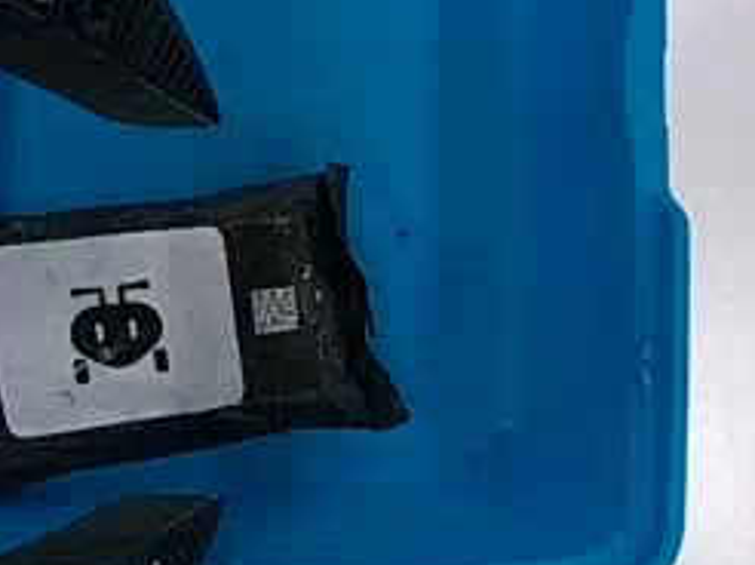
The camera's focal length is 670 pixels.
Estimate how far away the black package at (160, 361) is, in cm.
19.6
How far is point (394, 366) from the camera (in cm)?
24.4
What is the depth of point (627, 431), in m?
0.20
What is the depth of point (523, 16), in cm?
26.4
